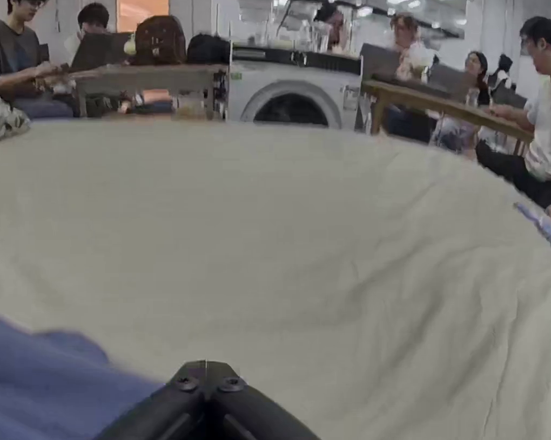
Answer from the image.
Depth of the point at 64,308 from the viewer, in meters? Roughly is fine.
0.20 m
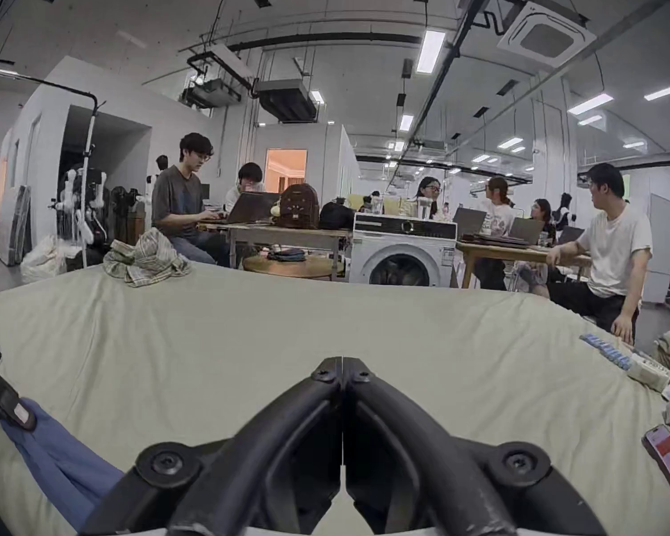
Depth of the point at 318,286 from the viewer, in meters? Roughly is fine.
0.94 m
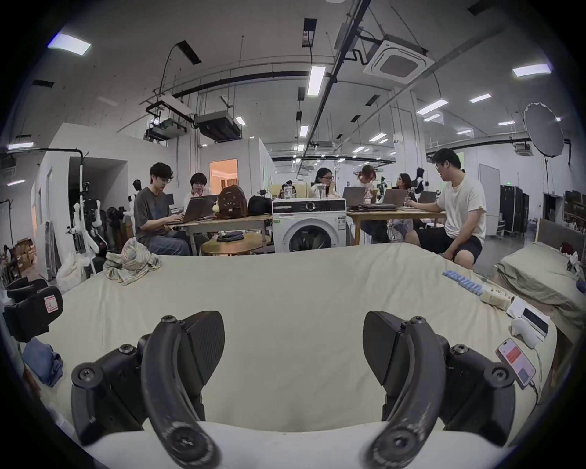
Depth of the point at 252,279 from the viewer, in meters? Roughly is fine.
0.65 m
